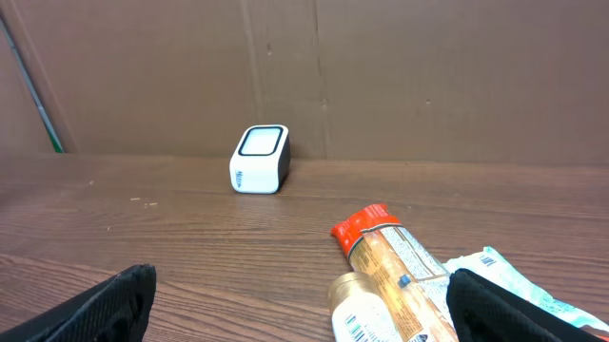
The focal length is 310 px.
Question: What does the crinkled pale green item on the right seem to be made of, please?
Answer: Thin plastic film

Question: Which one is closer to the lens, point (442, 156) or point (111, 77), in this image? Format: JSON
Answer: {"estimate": "point (442, 156)"}

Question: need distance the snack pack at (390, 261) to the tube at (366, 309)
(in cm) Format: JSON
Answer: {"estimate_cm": 7.1}

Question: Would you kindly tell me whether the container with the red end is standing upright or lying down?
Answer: Lying on its side

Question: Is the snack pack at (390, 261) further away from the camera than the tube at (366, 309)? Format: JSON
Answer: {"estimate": true}

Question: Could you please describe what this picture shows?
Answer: A wooden-looking surface holds a small white box-like object, a red-capped cylindrical container, a smaller tan-topped item with a white label and a crinkled pale green packet, with dark gripper fingers at the lower edges and a brown panel behind.

